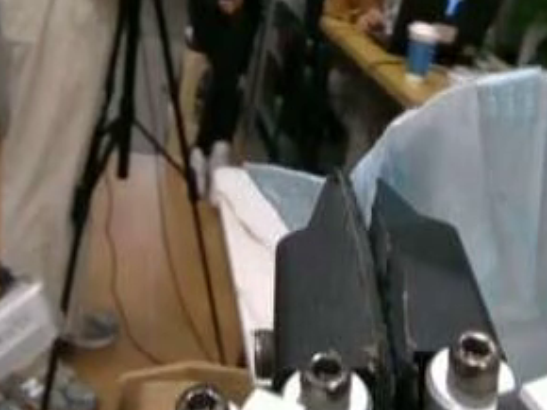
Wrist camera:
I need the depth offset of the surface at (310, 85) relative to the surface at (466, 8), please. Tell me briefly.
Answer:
by 0.56 m
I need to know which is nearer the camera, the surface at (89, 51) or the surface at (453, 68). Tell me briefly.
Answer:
Going with the surface at (89, 51).
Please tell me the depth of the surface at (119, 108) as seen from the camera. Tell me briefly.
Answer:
The depth is 1.55 m.
